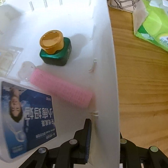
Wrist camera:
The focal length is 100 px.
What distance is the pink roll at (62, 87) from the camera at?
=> 12.5 centimeters.
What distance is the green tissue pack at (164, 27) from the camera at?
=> 11.6 centimeters.
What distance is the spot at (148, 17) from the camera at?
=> 11.5 centimeters.
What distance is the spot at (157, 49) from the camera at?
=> 16.7 centimeters.
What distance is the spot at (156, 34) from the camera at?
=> 13.8 centimeters.
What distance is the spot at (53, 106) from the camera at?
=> 13.6 centimeters.
